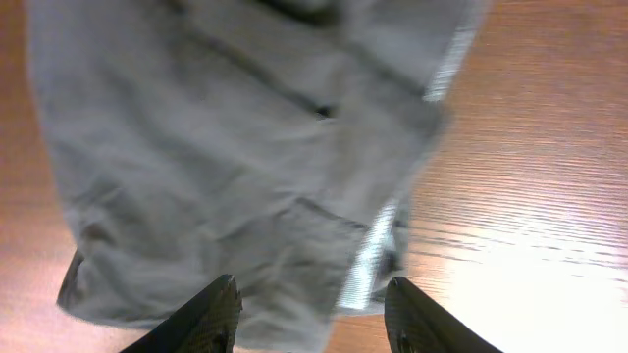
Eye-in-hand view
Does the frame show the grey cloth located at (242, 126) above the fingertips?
Yes.
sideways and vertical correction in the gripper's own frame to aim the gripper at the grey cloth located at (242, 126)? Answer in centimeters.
It's 3.5 cm to the left and 2.7 cm up.
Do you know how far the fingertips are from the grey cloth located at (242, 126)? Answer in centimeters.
I estimate 9.7 cm.
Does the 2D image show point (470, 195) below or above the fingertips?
In the 2D image, point (470, 195) is above the fingertips.
